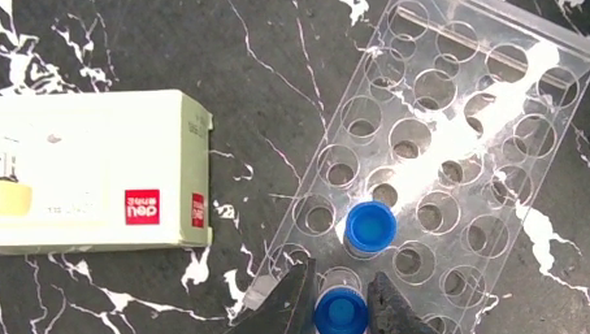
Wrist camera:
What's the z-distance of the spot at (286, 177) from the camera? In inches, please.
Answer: 9.0
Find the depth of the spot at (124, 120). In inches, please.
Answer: 8.1
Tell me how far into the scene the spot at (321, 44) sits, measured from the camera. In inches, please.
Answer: 9.3
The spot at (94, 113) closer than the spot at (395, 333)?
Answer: No.
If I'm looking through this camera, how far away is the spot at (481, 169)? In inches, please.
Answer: 8.4
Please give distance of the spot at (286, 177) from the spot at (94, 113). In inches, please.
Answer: 2.9
